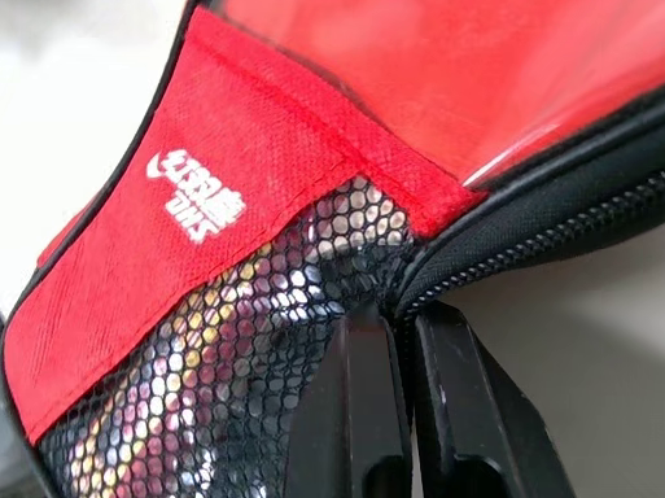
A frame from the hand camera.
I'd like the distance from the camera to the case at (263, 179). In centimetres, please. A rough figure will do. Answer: Somewhere near 11 cm.
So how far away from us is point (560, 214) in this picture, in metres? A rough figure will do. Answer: Approximately 0.07 m.
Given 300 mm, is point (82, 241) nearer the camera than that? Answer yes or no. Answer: yes
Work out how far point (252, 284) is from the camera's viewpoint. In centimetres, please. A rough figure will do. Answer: I'd estimate 11 cm.
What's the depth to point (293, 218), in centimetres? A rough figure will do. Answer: Point (293, 218) sits about 10 cm away.
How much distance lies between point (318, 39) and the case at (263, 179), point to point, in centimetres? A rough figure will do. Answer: Approximately 4 cm.
